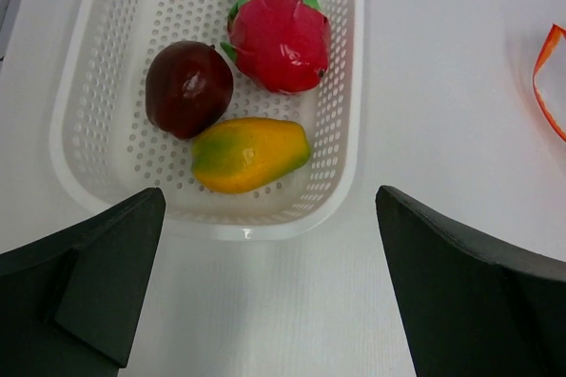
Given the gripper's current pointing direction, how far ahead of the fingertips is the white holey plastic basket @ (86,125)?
around 0.135 m

